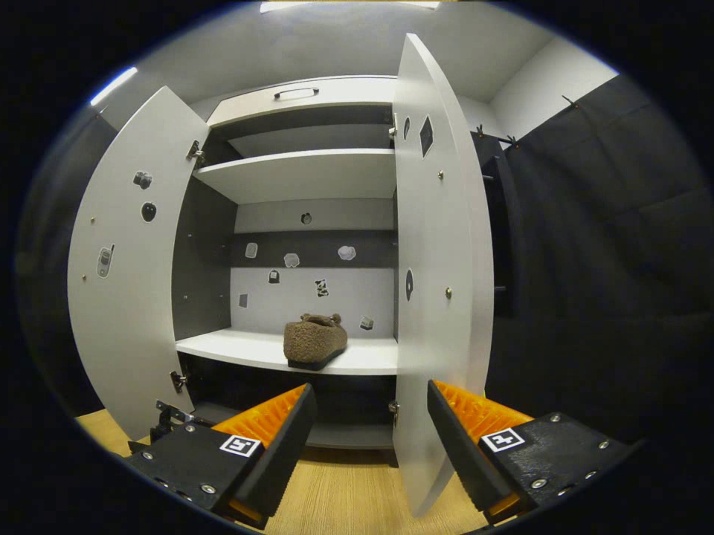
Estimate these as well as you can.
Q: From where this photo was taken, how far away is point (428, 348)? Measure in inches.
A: Roughly 8.0in.
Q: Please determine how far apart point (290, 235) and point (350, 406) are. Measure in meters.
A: About 0.594m apart.
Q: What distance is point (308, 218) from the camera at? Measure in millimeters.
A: 728mm, roughly.
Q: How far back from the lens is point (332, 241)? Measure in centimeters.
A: It's 71.4cm away.
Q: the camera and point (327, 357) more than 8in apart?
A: yes
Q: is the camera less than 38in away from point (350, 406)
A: yes
